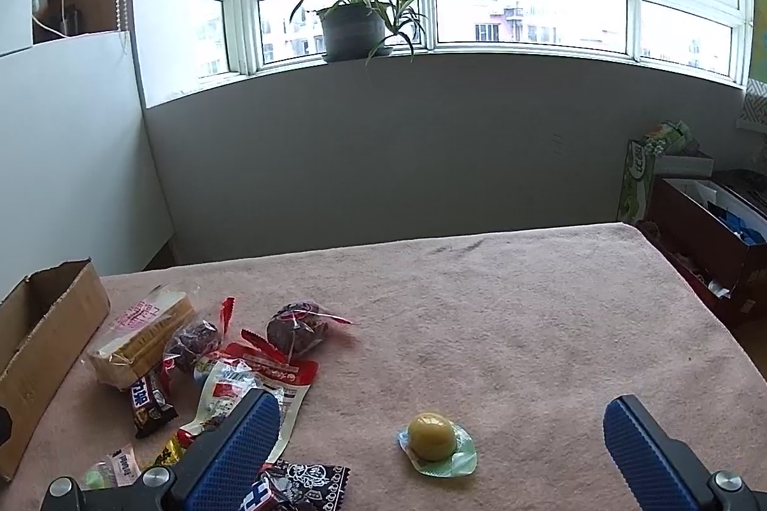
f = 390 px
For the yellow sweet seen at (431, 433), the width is 2.5cm.
